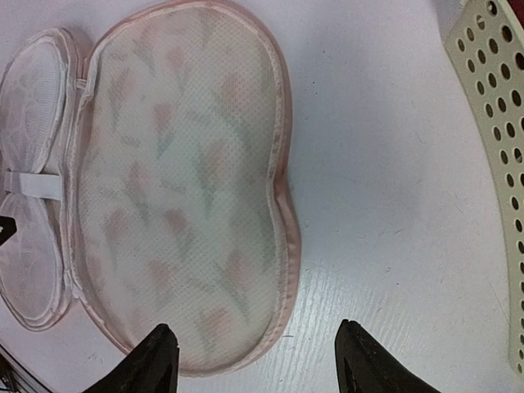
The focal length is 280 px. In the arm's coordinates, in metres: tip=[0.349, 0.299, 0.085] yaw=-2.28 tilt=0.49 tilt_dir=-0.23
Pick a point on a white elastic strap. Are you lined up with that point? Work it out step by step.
White elastic strap: at (31, 184)
Where the gripper would land: (290, 271)
Error right in the image ~ -0.248 m
Error up in the image ~ 0.063 m
Image right, in the arm's axes = (cos(yaw), sin(yaw)) = (cos(-2.28), sin(-2.28)) = (-0.651, -0.759)
Image up, in the arm's axes = (-sin(yaw), cos(yaw)) = (0.759, -0.651)
Move = error right * image right + error up * image up = -0.248 * (-0.651, -0.759) + 0.063 * (0.759, -0.651) = (0.209, 0.147) m
New position = tip + move = (0.349, 0.299) + (0.209, 0.147) = (0.558, 0.446) m
Length of the move = sqrt(0.209**2 + 0.147**2) = 0.256 m
Lined up (within 0.02 m)? 0.256 >= 0.02, so no
